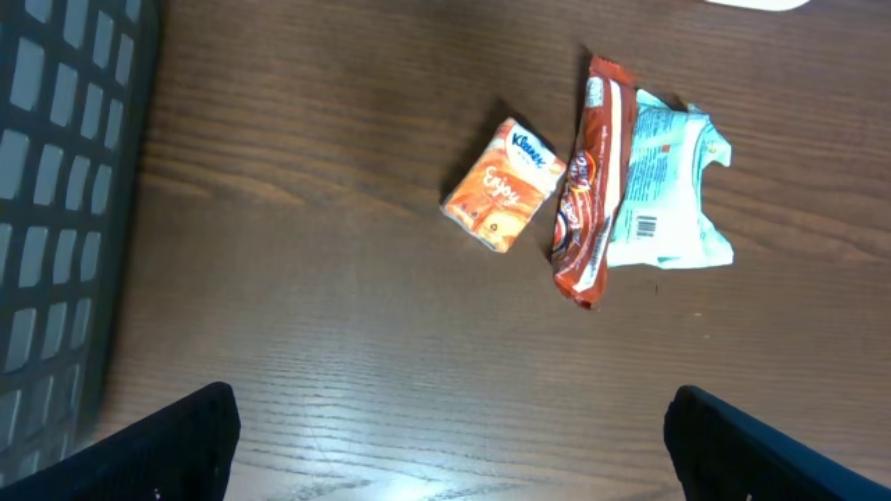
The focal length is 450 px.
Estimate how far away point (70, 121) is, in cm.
20.2
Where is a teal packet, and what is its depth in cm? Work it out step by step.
Position in the image: (666, 237)
Edge pixels: (669, 268), (674, 110)
Apparent size = sqrt((674 - 669)**2 + (268 - 110)**2) = 158 px
Physical size ~ 10.5 cm
Distance = focal length * physical size / apparent size = 450 * 10.5 / 158 = 29.9 cm
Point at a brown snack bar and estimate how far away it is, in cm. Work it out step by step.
Position in the image: (599, 166)
Edge pixels: (571, 298), (618, 66)
Apparent size = sqrt((618 - 571)**2 + (298 - 66)**2) = 237 px
Physical size ~ 16.2 cm
Distance = focal length * physical size / apparent size = 450 * 16.2 / 237 = 30.8 cm
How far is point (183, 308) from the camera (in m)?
0.292
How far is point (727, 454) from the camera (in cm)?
7.5
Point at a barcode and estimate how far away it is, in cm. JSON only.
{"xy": [645, 220], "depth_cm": 29.6}
